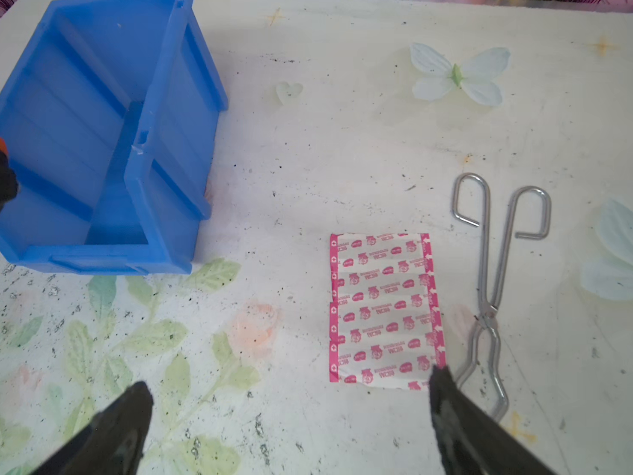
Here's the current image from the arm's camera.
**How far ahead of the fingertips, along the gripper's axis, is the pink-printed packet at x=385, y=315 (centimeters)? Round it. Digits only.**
12

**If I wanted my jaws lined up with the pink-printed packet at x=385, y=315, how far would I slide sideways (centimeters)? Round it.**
right by 8

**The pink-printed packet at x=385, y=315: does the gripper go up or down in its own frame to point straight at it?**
down

